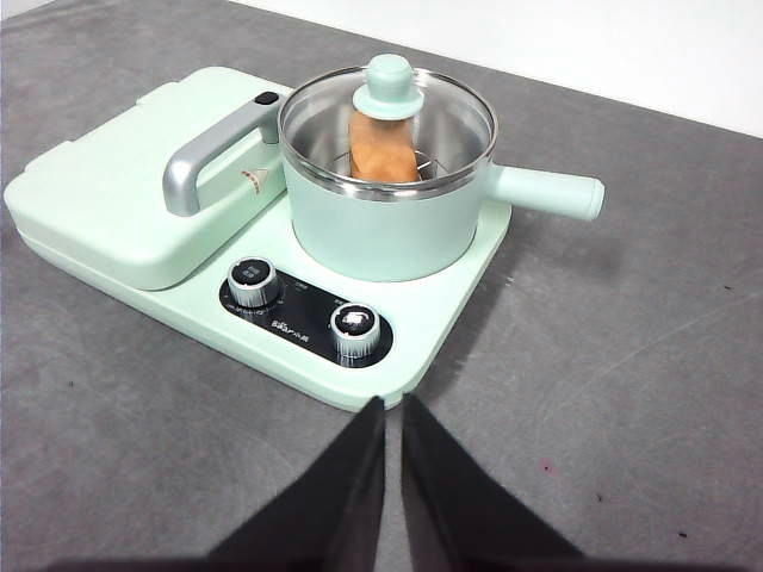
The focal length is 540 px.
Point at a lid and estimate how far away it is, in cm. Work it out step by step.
Location: (391, 109)
Edges: (279, 128), (496, 128)
Size in pixels = 496 - 279 = 217 px
Real size ~ 15.6 cm
Depth = focal length * real size / size in pixels = 540 * 15.6 / 217 = 38.8 cm
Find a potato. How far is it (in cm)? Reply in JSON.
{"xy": [382, 150], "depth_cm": 38.2}
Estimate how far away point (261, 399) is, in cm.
39.6
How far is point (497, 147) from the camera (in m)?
0.629
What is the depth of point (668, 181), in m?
0.592
